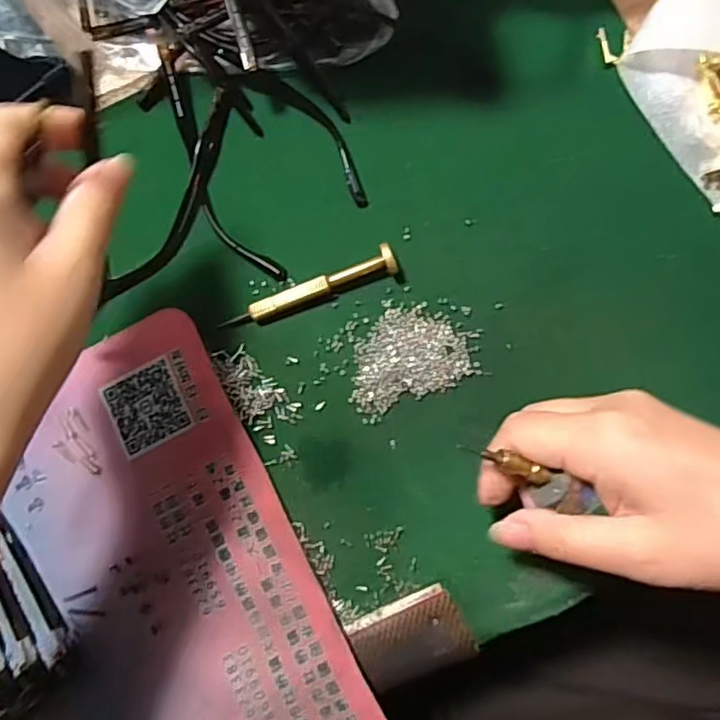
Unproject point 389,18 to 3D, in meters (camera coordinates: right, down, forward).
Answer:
(0.014, -0.169, 0.288)

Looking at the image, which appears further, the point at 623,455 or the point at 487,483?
the point at 487,483

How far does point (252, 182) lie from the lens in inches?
11.96

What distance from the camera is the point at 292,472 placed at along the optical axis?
303mm

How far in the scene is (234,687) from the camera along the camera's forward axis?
298 mm

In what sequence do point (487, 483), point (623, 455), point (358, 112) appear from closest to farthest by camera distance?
point (623, 455) → point (487, 483) → point (358, 112)

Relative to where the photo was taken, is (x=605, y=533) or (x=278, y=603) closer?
(x=605, y=533)

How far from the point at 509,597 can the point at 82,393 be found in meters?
0.225

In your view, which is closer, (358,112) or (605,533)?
(605,533)

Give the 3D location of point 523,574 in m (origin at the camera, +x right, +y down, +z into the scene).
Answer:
(0.073, 0.096, 0.300)

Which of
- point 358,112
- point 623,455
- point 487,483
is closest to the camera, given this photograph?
point 623,455

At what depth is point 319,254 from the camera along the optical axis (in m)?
0.304

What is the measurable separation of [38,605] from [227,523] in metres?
0.098

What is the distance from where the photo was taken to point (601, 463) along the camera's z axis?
0.235 meters

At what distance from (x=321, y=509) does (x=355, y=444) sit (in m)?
0.035

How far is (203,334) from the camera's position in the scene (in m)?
0.299

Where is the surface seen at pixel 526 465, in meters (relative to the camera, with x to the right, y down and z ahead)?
(0.065, 0.041, 0.256)

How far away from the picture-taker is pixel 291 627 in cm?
30.0

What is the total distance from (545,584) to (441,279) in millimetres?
147

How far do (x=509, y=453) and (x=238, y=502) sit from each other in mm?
131

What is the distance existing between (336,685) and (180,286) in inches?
7.86

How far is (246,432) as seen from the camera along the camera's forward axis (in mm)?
300

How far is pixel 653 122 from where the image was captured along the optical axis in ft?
0.966
